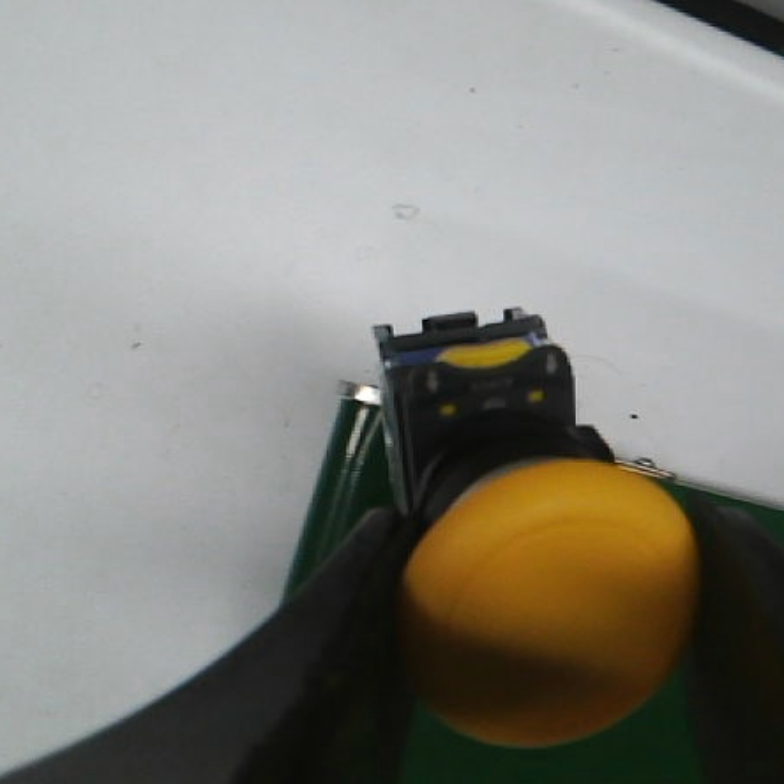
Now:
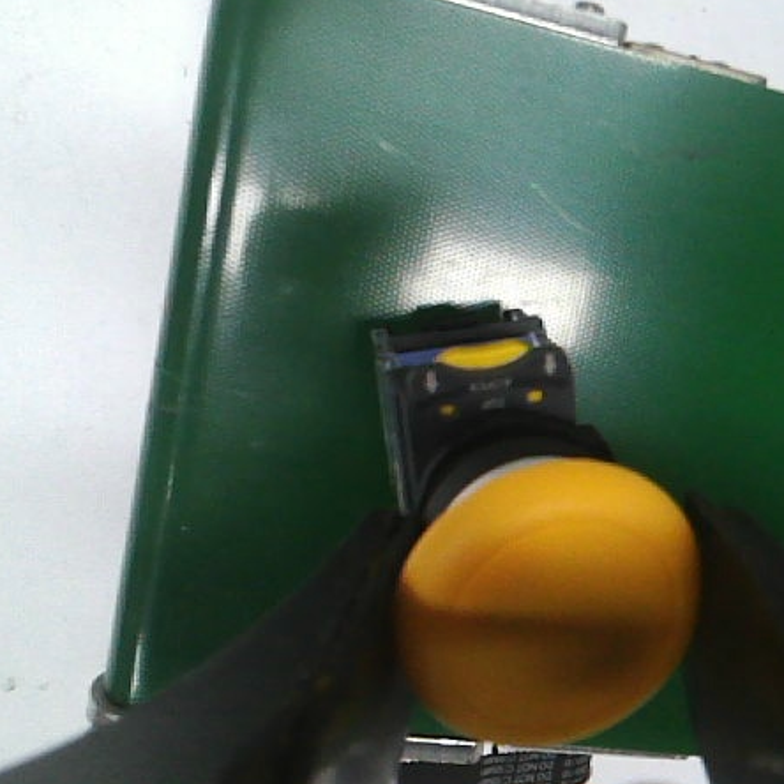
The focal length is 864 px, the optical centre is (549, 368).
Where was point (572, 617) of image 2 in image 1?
moved
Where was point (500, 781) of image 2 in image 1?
out of view
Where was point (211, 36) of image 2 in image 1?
[333, 448]
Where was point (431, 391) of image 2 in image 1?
moved
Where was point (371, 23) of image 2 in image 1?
hidden
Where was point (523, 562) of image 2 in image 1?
moved
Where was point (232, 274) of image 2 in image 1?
hidden
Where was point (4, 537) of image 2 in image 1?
hidden
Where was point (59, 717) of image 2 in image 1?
out of view
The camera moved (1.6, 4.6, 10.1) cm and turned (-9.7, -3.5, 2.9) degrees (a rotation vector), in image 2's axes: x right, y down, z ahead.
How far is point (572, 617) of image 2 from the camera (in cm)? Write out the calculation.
In image 1: it moved, so can't triangulate
Depth by eye ≈ 10.7 cm
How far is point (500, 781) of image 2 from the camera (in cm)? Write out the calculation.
In image 1: out of view, so can't triangulate
Depth by eye ≈ 21.8 cm
